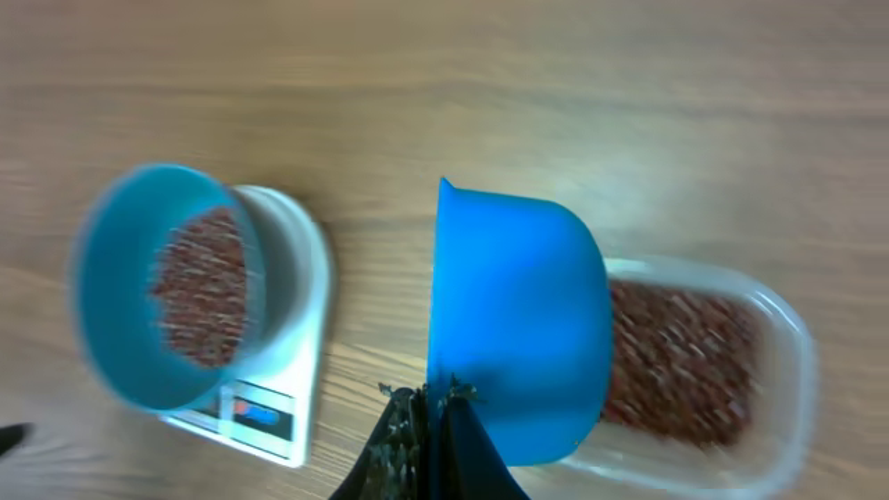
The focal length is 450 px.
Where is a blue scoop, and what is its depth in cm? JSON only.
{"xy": [520, 328], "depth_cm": 9.7}
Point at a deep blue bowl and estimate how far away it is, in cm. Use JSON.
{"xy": [164, 193], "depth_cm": 33.9}
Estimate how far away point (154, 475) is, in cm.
42.5
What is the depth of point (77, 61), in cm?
48.7
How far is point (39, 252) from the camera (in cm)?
48.8
